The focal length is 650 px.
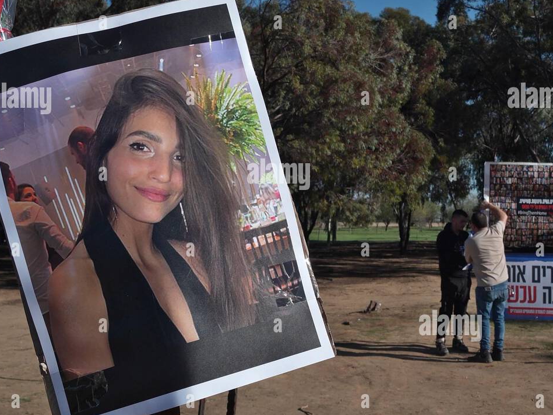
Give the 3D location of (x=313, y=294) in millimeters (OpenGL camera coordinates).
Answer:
(156, -371, -2778)

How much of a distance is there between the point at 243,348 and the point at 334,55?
1508cm

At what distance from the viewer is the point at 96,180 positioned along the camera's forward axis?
282cm

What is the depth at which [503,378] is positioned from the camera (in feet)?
28.0

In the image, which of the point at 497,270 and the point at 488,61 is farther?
the point at 488,61

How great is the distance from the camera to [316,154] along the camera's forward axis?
56.8 feet

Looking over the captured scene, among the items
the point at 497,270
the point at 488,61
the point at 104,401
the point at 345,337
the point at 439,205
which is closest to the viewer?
the point at 104,401

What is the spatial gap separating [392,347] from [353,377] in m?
2.30

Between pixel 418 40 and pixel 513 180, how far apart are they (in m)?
23.0

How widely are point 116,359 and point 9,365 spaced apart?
815cm

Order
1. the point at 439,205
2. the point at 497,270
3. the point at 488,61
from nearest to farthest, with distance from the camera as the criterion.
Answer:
the point at 497,270
the point at 488,61
the point at 439,205

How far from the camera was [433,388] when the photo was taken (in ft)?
26.6

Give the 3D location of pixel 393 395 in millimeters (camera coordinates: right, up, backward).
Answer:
(1402, -2249, -7821)

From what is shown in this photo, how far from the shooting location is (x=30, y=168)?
9.05 feet

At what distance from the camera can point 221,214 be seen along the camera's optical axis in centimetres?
283

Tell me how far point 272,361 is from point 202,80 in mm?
1244

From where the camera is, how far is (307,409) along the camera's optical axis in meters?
7.29

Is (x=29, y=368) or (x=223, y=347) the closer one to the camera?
(x=223, y=347)

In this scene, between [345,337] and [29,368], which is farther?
[345,337]

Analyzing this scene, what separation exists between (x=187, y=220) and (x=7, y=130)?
84 cm

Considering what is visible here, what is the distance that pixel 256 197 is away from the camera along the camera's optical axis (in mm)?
2844

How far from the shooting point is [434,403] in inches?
292

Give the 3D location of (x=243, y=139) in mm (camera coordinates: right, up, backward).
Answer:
(-144, 303, -2881)
